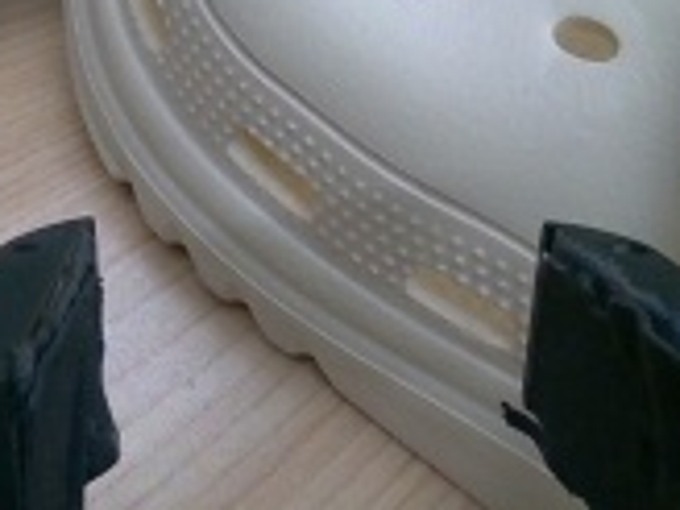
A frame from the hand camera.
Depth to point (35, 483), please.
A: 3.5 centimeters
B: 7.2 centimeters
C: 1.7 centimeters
B: 7.2 centimeters
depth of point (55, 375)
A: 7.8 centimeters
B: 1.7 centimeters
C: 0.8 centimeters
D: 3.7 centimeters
A: 7.8 centimeters
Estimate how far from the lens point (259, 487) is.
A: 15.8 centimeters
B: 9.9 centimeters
A: 15.8 centimeters
